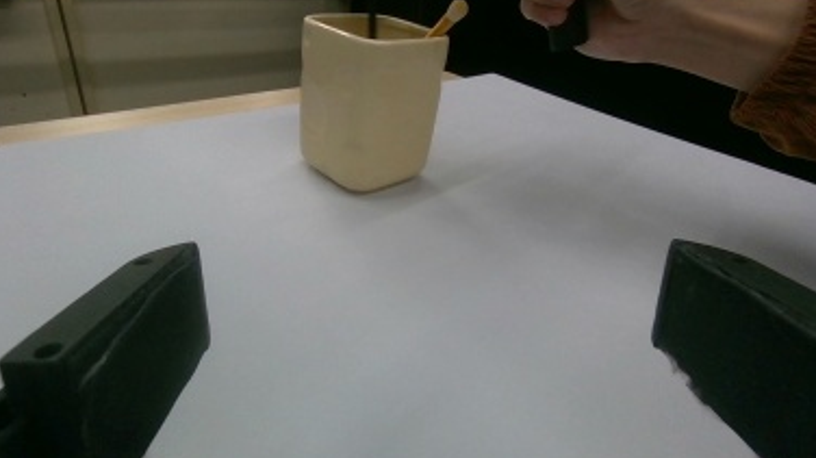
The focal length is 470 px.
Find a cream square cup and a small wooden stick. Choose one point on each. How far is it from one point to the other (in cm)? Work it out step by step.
Cream square cup: at (370, 77), depth ≈ 29.6 cm
Small wooden stick: at (456, 11), depth ≈ 31.7 cm
Gap across the image ≈ 7.7 cm
Depth gap = 31.7 − 29.6 = 2.1 cm
Distance = √(gap across the image² + depth gap²) = √(7.7² + 2.1²) = 8.0 cm
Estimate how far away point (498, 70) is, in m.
1.30
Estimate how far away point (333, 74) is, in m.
0.31
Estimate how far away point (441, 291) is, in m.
0.27
